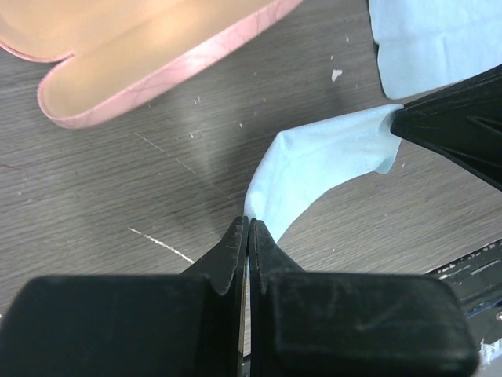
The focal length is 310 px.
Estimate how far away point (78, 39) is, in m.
0.171
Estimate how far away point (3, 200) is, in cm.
17.9
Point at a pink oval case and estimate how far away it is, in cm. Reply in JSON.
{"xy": [124, 51], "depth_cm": 17.7}
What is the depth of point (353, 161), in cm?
18.2
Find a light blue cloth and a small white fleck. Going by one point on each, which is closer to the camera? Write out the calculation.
Light blue cloth: at (311, 159), depth ~ 17.4 cm
Small white fleck: at (337, 72), depth ~ 22.8 cm
Depths: 17.4 < 22.8
Answer: light blue cloth
